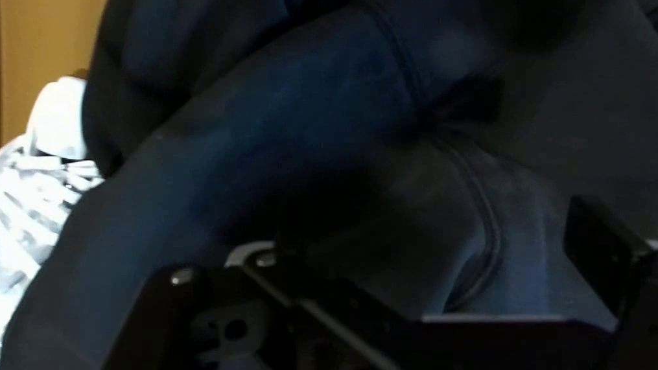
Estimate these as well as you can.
> Which one is farther, camera-wise: the point at (347, 359) or the point at (34, 70)?
the point at (34, 70)
> depth of the point at (139, 254)
Say it as you would aloud.
nine inches
> I want to know how far the point at (295, 253) is from the camera. Say it as you would aloud.
five inches
> Estimate the distance that separates the point at (258, 201) and the point at (347, 359). Say it as you would aloud.
seven inches
> What's the depth of the point at (339, 47) in this frame? Say it as you would aloud.
ten inches
